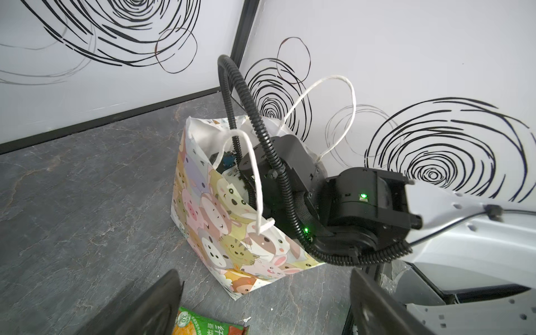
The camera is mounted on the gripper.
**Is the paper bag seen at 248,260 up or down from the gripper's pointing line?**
down

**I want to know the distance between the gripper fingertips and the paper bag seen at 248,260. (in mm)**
155

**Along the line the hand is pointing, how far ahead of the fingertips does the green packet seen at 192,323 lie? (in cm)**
10.0

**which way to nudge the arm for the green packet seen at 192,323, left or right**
left

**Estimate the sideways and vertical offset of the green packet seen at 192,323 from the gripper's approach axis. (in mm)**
left by 117, then down by 252

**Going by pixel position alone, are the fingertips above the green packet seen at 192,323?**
yes

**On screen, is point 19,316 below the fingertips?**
yes

